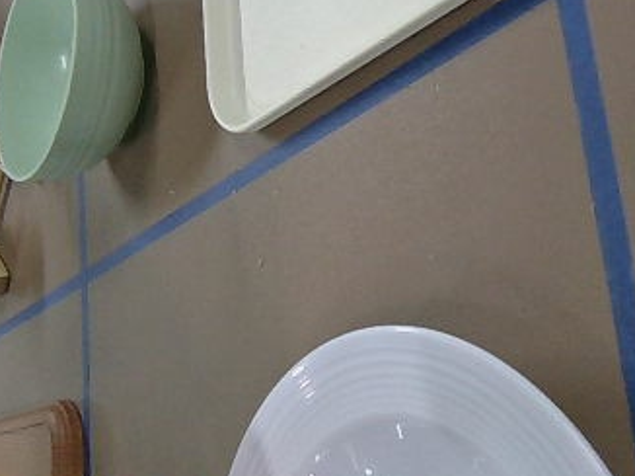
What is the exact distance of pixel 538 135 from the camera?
294 millimetres

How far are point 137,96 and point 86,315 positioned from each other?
0.487 ft

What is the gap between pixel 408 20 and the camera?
33.2 centimetres

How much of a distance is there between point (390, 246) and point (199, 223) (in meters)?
0.156

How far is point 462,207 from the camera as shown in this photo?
0.320m

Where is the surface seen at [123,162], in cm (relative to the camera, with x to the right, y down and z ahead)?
(-11.9, -4.6, 56.2)

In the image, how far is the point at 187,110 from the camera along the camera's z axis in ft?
1.635

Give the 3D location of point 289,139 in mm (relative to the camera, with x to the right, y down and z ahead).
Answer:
(-13, -45, 413)

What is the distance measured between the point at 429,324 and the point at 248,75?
17.6 centimetres

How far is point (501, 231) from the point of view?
0.303 m

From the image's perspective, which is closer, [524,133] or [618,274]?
[618,274]

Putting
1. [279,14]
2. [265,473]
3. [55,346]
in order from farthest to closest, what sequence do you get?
[55,346], [279,14], [265,473]

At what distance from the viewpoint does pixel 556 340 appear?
0.920ft

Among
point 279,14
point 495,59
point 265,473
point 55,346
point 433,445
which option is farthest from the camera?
point 55,346

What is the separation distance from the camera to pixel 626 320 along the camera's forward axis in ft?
0.854

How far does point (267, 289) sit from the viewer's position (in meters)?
0.418

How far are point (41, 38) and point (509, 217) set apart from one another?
0.389m

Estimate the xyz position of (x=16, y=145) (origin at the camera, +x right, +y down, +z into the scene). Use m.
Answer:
(-0.189, -0.058, 0.576)

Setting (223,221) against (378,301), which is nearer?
(378,301)

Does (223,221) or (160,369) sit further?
(160,369)

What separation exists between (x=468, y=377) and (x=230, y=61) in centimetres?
24.4

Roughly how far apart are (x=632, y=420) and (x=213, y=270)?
0.827ft

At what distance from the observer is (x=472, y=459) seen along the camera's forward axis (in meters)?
0.272
